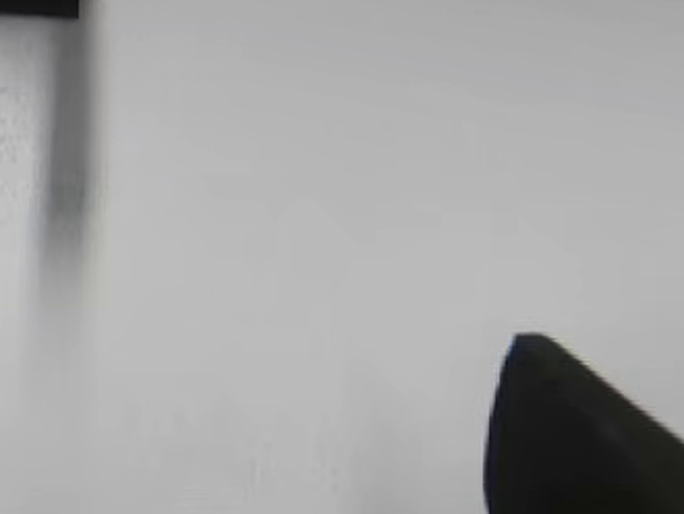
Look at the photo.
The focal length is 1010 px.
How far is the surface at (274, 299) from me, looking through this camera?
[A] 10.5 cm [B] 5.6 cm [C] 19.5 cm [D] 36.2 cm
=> [D] 36.2 cm
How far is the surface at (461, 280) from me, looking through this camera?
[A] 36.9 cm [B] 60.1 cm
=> [A] 36.9 cm
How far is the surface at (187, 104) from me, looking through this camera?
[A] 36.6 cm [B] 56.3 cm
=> [A] 36.6 cm
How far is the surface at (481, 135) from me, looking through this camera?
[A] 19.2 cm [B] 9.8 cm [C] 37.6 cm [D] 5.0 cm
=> [C] 37.6 cm
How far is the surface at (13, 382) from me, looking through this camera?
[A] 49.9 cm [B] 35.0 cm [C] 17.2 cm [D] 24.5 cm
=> [B] 35.0 cm
